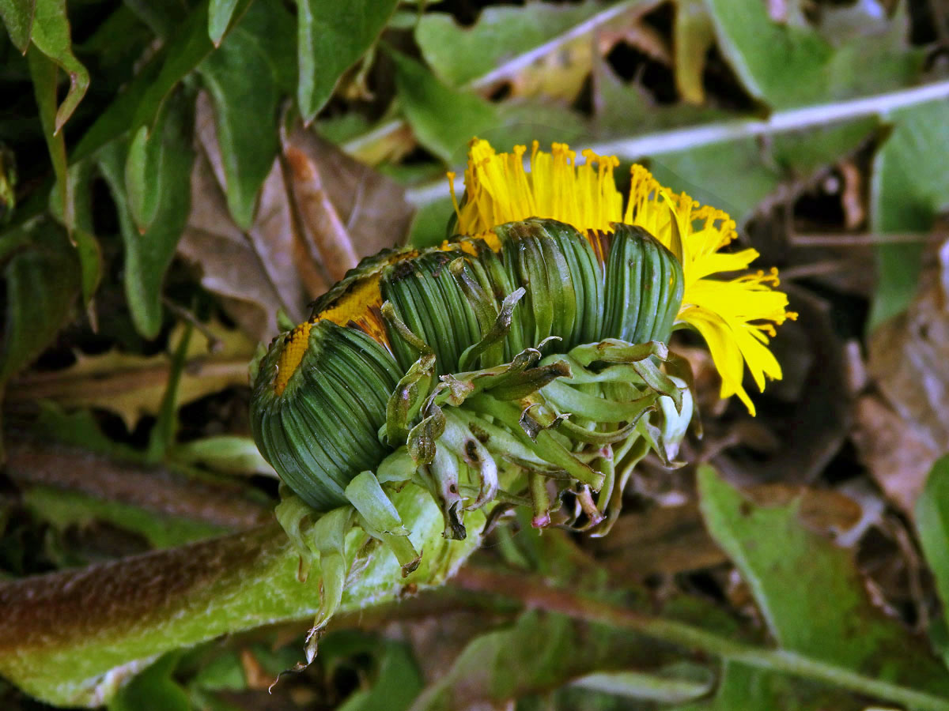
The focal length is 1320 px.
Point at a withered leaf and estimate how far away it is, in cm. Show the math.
Location: (286, 227)
Edge pixels: (184, 257), (402, 190)
Size in pixels = √((402 - 184)² + (257 - 190)²) = 228 px
Real size ≈ 2.7 cm
Depth = focal length × real size / size in pixels = 1320 × 2.7 / 228 = 15.6 cm
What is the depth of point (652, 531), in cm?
18.9
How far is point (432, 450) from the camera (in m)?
0.105
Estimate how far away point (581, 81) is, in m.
0.194
